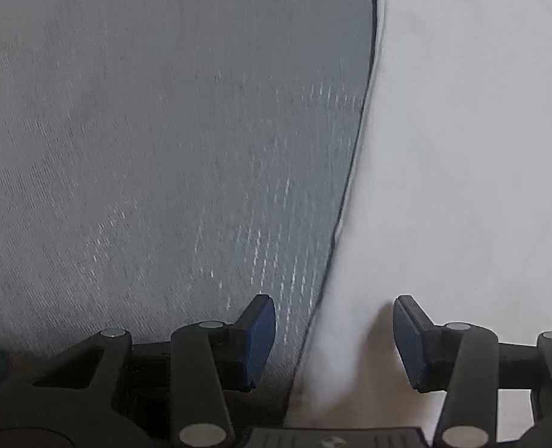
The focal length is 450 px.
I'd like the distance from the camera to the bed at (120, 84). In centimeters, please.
about 19.8cm
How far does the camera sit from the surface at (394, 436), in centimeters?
about 6.2cm
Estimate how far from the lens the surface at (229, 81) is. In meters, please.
about 0.204m
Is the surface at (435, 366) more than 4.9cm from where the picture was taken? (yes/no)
yes
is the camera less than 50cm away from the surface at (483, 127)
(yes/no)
yes
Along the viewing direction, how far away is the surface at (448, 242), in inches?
about 7.6in
